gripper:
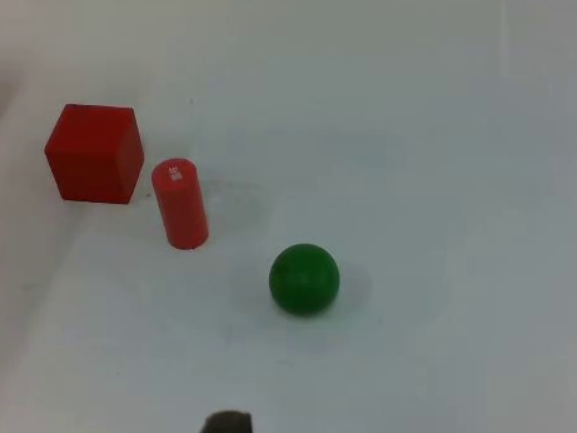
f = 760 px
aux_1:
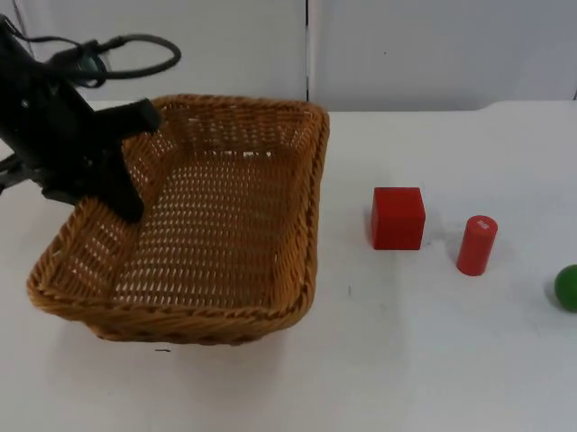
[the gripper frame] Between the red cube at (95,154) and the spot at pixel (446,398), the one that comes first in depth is the spot at pixel (446,398).
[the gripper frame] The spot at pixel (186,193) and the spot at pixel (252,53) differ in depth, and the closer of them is the spot at pixel (186,193).
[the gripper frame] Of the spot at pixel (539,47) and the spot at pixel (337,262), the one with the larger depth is the spot at pixel (539,47).
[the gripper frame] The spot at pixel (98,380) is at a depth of 43.6 centimeters.
